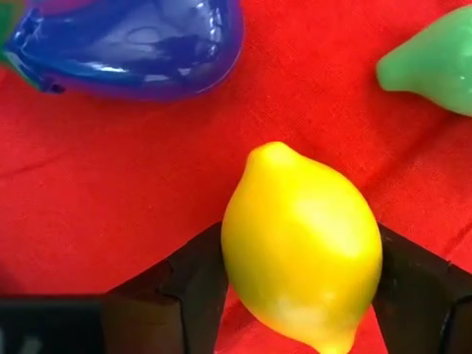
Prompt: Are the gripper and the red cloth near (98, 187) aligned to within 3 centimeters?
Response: no

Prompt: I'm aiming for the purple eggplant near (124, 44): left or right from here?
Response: left

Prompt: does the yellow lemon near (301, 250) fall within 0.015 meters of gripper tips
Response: no

